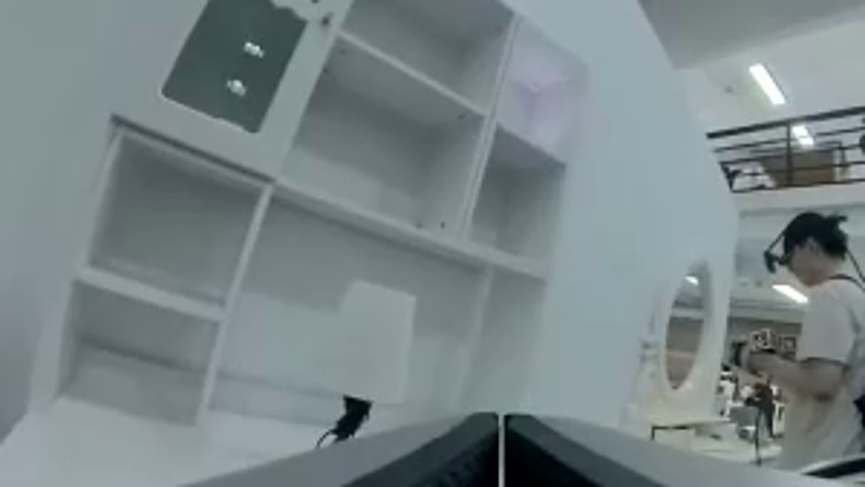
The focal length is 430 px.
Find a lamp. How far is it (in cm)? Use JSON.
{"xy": [370, 344], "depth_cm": 63.2}
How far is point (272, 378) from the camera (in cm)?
89.3
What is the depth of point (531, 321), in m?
1.081
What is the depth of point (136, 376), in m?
0.710
